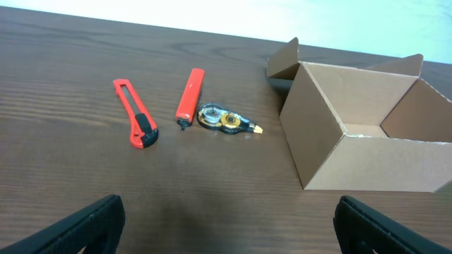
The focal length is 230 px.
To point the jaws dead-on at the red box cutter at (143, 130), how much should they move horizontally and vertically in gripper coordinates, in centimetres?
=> Left: 10.5 centimetres, then down: 5.8 centimetres.
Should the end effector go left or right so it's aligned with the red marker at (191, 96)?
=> Left.
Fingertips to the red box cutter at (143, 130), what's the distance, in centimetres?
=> Approximately 22.1 centimetres.
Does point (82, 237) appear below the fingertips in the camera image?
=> Yes.
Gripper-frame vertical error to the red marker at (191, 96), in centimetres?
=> Down: 2.9 centimetres.
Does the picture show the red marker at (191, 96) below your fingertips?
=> No.
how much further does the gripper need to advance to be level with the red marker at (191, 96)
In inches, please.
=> Approximately 9.2 inches.
